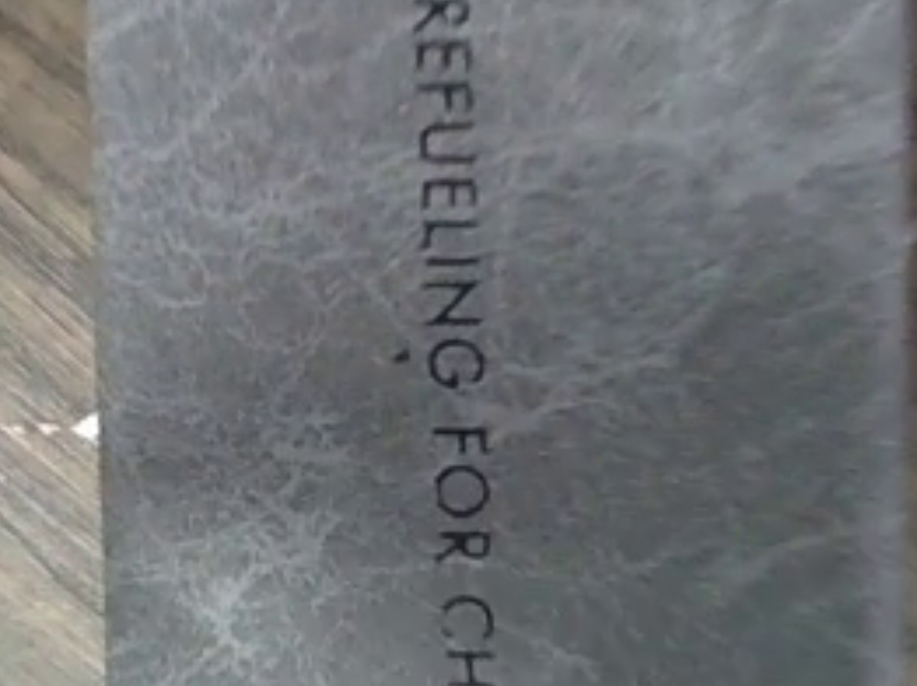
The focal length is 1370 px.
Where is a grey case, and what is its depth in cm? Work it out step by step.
Pixel: (498, 278)
Edge pixels: (96, 241), (908, 241)
Size in the image = 908 - 96 = 812 px
Physical size: about 6.5 cm
Depth = focal length * physical size / size in the image = 1370 * 6.5 / 812 = 11.0 cm
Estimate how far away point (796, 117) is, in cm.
10.4
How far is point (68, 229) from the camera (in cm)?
15.0
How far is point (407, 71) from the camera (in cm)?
10.9
